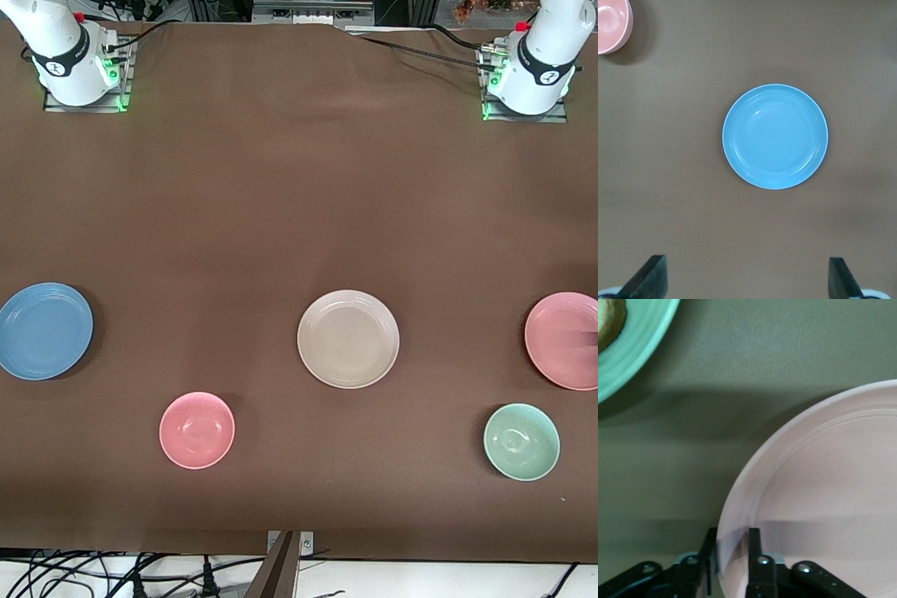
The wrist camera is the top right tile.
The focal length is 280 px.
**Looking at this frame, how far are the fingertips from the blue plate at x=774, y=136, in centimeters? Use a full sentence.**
The gap from the gripper tips to the blue plate at x=774, y=136 is around 39 cm.

